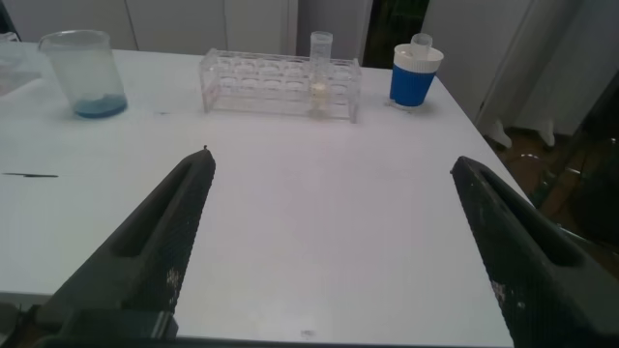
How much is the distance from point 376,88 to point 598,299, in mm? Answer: around 572 mm
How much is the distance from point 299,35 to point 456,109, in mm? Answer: around 980 mm
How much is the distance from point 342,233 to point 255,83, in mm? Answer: around 303 mm
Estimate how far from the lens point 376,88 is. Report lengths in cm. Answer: around 59.8 cm
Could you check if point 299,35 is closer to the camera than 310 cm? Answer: yes
